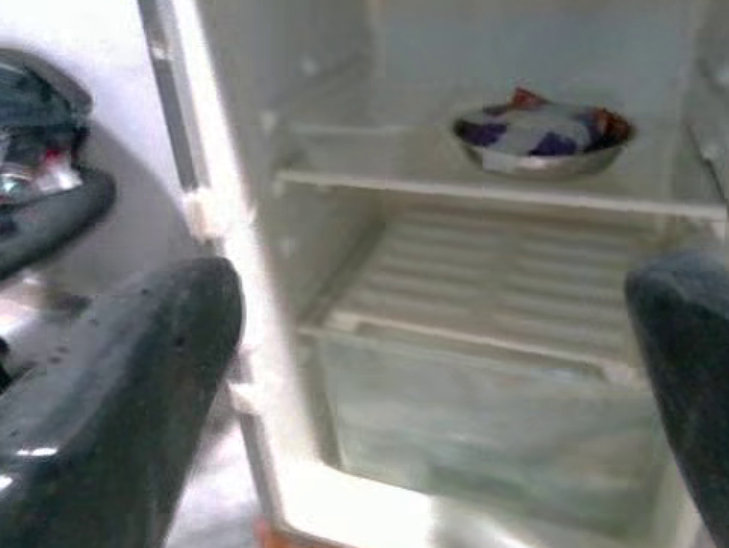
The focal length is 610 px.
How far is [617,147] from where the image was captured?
0.483 metres

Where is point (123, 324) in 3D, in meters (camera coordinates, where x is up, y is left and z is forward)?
(-0.006, 0.028, 0.071)

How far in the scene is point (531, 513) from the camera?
2.243ft

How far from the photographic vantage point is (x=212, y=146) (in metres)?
0.475

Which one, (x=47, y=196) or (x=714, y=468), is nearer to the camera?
(x=714, y=468)

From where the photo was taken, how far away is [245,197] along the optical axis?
1.707 ft

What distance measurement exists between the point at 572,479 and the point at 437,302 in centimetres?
23.2

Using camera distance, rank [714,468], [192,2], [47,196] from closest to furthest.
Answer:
[714,468]
[192,2]
[47,196]

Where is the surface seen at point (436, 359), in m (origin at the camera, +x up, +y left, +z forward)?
(-0.083, -0.070, 0.595)

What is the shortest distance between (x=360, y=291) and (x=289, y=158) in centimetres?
16.8

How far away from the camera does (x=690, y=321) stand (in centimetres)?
7.9

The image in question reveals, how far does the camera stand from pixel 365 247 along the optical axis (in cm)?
72.5

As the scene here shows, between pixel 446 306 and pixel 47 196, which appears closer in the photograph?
pixel 446 306

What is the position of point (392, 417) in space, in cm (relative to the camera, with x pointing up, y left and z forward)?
(-15.7, -3.1, 67.8)

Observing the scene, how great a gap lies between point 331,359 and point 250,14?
350 millimetres

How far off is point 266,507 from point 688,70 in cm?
65.4

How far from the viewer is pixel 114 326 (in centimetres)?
7.1

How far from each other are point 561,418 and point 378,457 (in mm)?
235

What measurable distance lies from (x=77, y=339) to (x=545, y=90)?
683 mm

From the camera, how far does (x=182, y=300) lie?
3.14 inches

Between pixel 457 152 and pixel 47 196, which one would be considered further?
pixel 47 196

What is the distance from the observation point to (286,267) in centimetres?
60.3

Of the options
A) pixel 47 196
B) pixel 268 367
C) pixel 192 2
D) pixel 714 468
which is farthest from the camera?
pixel 47 196
